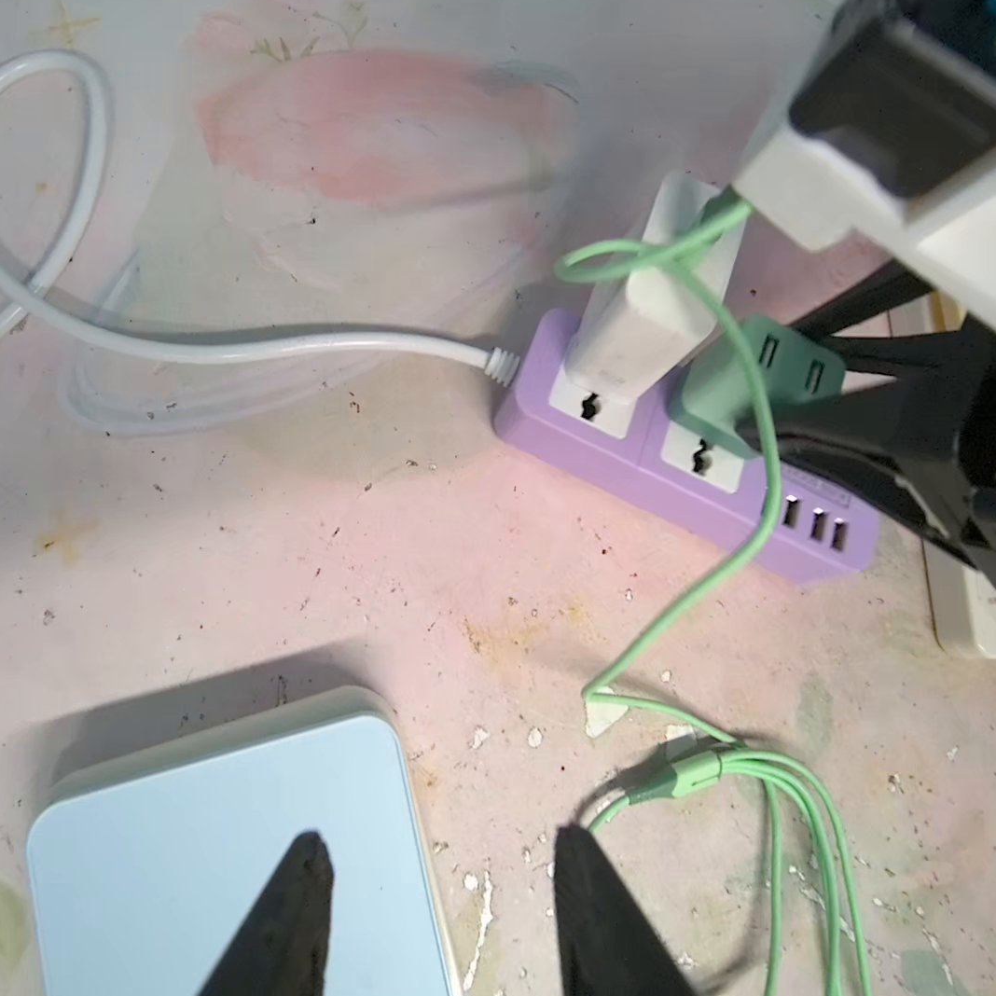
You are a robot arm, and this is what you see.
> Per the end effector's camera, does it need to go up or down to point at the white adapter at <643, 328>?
Up, toward the white adapter at <643, 328>.
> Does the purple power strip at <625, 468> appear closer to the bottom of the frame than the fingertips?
No.
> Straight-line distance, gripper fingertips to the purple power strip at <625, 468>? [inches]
7.0 inches.
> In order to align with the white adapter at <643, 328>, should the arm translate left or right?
The white adapter at <643, 328>? right.
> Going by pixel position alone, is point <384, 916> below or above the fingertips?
Point <384, 916> appears below the fingertips in the picture.
